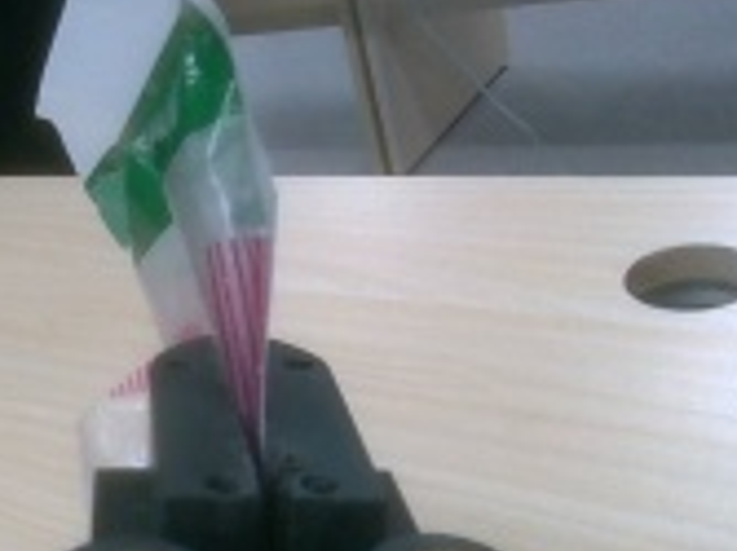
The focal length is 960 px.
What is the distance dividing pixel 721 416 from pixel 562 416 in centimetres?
5.0

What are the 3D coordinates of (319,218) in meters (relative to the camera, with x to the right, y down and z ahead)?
(-0.029, -0.032, 0.552)

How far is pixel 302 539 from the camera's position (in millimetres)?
77

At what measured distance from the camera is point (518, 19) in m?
2.52

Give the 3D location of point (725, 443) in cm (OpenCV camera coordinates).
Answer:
(11.5, 5.7, 35.0)

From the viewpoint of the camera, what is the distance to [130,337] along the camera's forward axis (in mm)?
482

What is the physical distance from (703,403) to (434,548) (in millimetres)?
315

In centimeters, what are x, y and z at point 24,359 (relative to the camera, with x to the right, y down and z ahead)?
(-18.2, 4.4, 48.6)

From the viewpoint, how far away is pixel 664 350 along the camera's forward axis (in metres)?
0.40

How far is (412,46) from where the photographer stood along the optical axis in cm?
191.8

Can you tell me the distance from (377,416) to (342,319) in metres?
0.08

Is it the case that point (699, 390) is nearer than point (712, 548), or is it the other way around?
point (712, 548)

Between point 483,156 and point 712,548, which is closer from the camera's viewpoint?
point 712,548

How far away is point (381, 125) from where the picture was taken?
6.157ft

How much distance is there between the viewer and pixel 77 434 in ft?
1.39

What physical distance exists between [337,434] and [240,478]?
13 mm

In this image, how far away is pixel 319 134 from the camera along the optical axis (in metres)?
2.21

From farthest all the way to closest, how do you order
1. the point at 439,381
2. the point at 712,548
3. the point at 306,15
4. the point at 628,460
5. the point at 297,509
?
1. the point at 306,15
2. the point at 439,381
3. the point at 628,460
4. the point at 712,548
5. the point at 297,509

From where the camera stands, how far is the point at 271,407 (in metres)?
0.09

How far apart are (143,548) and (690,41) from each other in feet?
7.38

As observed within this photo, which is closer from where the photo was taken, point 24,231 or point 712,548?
point 712,548

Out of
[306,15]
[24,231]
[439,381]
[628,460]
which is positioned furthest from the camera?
[306,15]

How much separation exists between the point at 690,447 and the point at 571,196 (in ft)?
0.62
